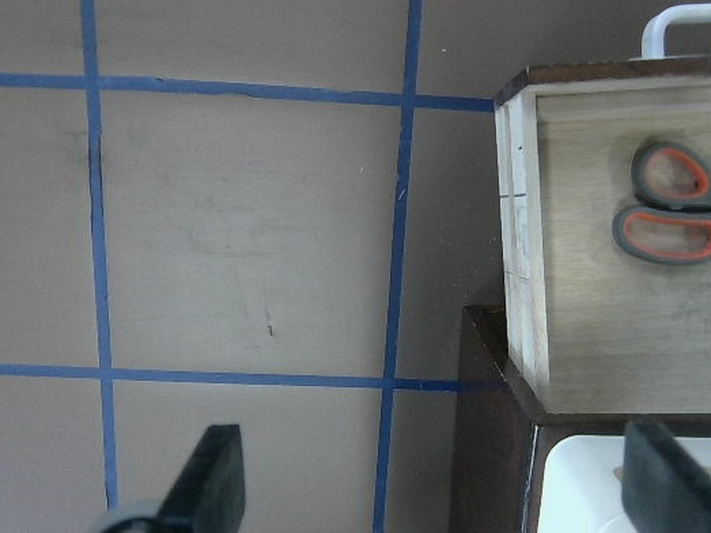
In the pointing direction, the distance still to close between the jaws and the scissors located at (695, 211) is 26.3 cm.
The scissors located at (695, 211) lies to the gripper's right.
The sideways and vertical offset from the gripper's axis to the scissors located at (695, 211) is 18.0 cm to the right and 2.7 cm up.
